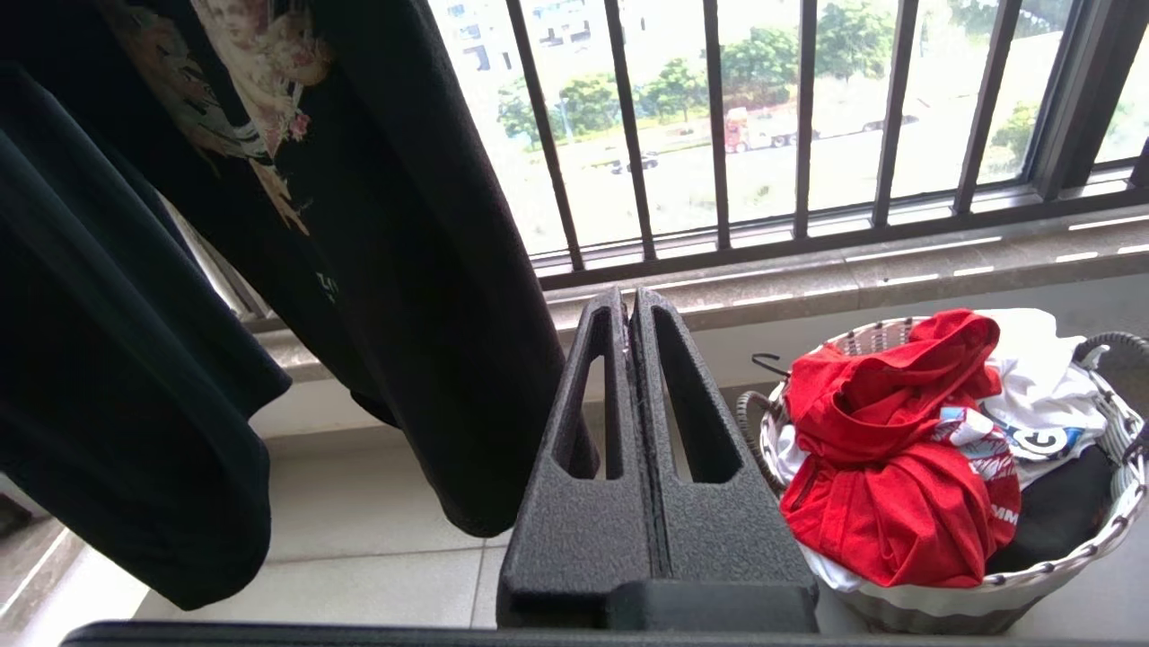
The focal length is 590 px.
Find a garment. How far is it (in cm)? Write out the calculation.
Pixel: (891, 506)
Edges: (881, 352), (911, 583)
Span in the image = √((911 − 881)² + (583 − 352)²) = 233 px
Physical span ≈ 24.4 cm
Depth = focal length × physical span / span in the image = 590 × 24.4 / 233 = 61.8 cm
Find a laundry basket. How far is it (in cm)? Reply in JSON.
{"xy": [919, 609], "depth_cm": 62.6}
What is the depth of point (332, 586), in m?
1.077
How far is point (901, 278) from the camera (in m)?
0.940
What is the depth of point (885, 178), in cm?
91.7
